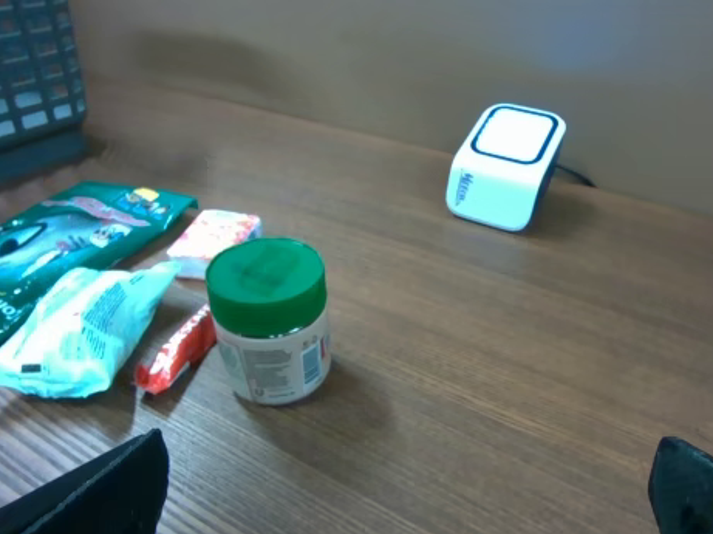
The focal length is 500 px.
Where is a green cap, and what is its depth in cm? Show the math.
Location: (265, 276)
Opposite edges: (208, 287), (325, 287)
Size in the image = 325 - 208 = 117 px
Real size ≈ 6.1 cm
Depth = focal length · real size / size in the image = 500 · 6.1 / 117 = 26.1 cm
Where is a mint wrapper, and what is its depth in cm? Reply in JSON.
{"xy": [90, 226], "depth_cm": 42.7}
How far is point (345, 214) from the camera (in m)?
0.510
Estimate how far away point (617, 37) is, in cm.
51.4
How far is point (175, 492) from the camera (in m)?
0.258
